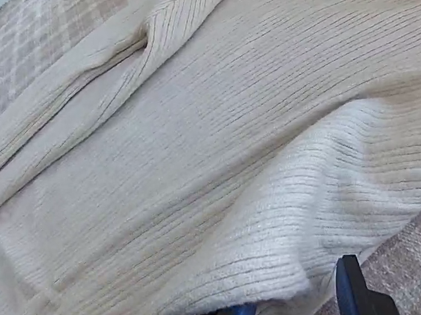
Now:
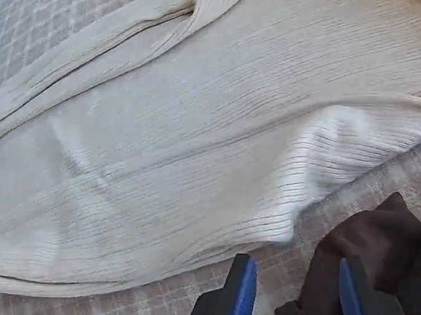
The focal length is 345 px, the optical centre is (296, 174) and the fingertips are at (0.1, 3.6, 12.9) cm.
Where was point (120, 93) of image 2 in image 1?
[70, 176]
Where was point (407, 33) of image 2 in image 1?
out of view
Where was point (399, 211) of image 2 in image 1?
out of view
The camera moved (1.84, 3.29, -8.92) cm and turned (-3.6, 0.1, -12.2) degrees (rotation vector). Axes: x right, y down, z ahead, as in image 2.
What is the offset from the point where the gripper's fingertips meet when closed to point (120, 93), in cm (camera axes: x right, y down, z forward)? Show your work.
Match in image 1: (70, 176)
Lens distortion: too large to triangulate
Depth by eye: about 25.6 cm
Right of the camera: about -14.8 cm
Down from the camera: about -6.7 cm
Offset = (right, down, depth) - fingertips = (-14.8, -6.7, 25.6) - (0.1, 3.6, 12.9) = (-14.9, -10.3, 12.7) cm
Between the fingers? no
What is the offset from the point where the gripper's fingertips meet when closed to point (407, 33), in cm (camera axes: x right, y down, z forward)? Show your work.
Match in image 1: out of view, so can't triangulate
Depth by eye: about 25.7 cm
Right of the camera: about 9.2 cm
Down from the camera: about -11.6 cm
Offset = (right, down, depth) - fingertips = (9.2, -11.6, 25.7) - (0.1, 3.6, 12.9) = (9.1, -15.2, 12.8) cm
Between the fingers? no
